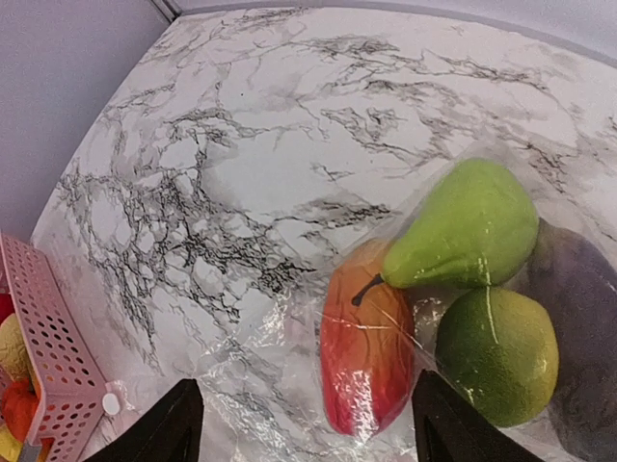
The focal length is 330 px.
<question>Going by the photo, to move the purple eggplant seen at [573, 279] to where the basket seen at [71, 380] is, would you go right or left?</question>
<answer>Left.</answer>
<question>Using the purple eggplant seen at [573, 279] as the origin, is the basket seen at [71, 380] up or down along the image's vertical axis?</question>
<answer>Down.</answer>
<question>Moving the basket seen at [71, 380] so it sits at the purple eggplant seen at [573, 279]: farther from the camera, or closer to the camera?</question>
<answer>Closer.</answer>
